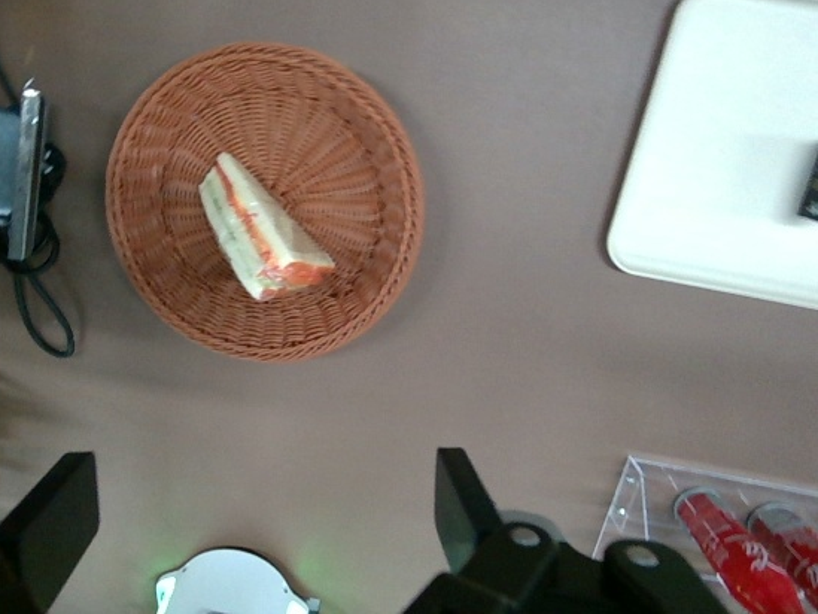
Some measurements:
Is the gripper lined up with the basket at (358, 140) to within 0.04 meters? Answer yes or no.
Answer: No
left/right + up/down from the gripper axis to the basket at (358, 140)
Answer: Right by 0.027 meters, then up by 0.103 meters
